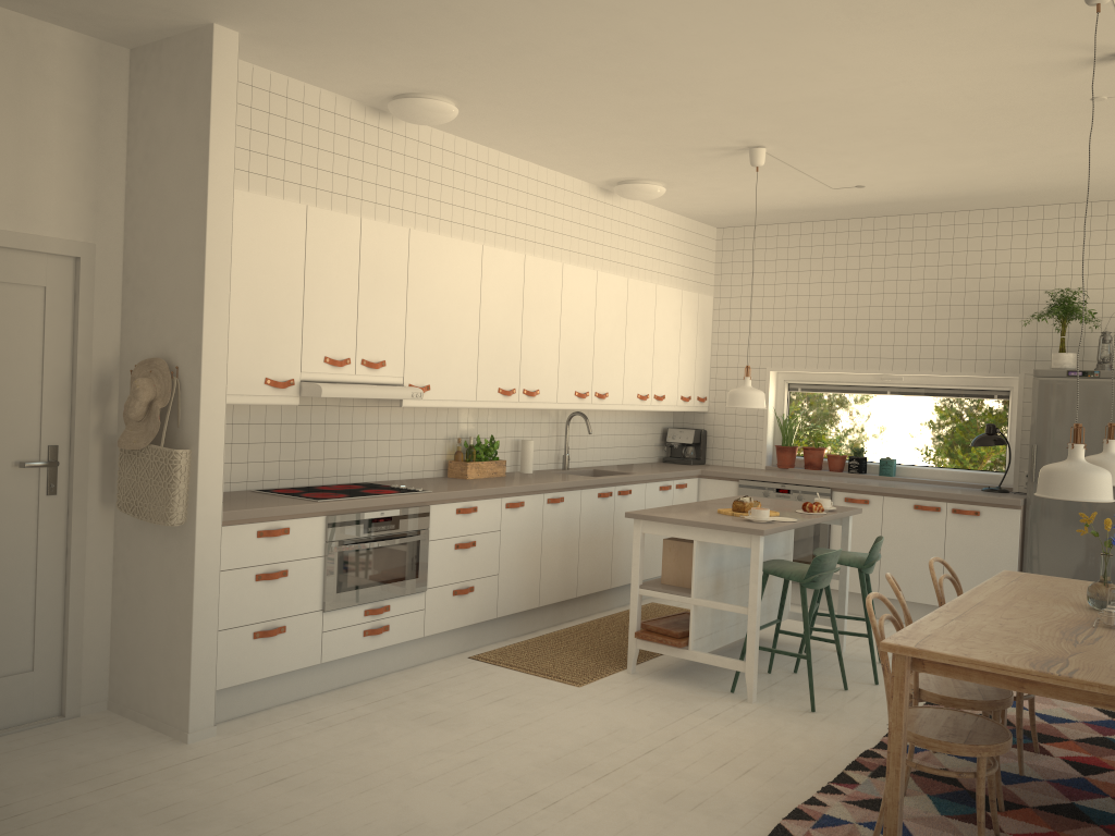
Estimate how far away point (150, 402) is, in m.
3.939
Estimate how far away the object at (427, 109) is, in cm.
481.3
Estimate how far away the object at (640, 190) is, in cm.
649.0
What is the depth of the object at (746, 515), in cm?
526.7
